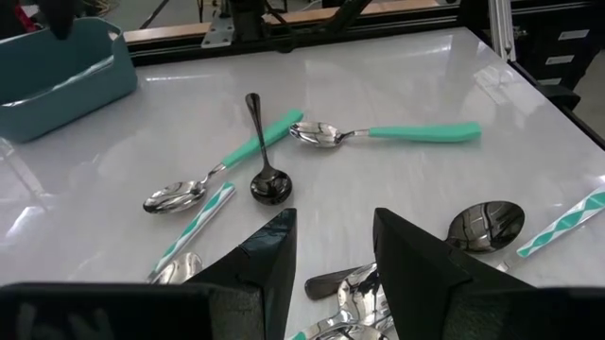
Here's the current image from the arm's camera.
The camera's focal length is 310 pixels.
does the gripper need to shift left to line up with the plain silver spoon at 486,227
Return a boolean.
false
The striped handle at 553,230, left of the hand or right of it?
right
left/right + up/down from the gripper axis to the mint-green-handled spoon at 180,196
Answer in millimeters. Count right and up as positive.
[-124, -60]
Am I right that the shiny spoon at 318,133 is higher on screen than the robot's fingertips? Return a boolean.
true
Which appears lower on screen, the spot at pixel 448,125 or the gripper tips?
the gripper tips
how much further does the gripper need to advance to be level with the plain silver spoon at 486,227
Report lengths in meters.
0.100
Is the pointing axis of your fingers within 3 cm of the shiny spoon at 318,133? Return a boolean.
true
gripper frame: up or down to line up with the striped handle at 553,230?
down
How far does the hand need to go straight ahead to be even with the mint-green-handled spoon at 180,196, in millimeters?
157
